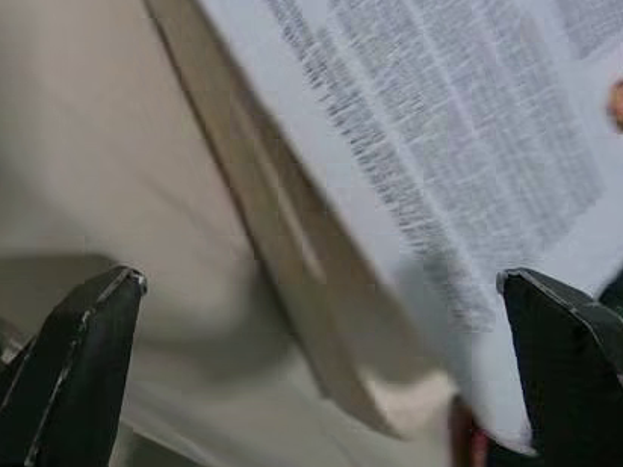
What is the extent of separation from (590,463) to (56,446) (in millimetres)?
67

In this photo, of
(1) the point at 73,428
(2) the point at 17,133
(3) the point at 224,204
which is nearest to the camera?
(1) the point at 73,428

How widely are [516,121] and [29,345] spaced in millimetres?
118

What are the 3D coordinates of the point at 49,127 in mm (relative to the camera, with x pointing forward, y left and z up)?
(105, 46, 19)

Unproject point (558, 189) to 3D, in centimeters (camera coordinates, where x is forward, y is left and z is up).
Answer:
(15.8, -6.2, 1.1)

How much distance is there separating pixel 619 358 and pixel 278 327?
8.8cm

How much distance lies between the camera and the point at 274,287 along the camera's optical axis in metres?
0.15

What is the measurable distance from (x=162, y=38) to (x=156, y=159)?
0.02 metres

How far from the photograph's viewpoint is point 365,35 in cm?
12.4

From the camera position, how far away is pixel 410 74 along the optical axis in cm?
13.1

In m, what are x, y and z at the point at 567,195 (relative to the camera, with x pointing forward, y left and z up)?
(0.161, -0.066, 0.010)

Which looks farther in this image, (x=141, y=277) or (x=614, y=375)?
(x=141, y=277)

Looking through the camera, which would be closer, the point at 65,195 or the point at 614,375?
the point at 614,375

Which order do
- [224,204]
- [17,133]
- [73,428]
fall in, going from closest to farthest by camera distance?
[73,428] < [17,133] < [224,204]

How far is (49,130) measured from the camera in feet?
0.35

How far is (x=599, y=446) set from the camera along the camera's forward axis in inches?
3.17

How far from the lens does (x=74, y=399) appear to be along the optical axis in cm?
7.8

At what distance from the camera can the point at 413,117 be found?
131 millimetres

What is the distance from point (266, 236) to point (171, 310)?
0.03 m

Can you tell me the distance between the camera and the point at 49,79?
0.340 ft

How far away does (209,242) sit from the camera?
134mm

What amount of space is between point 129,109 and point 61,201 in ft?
0.07
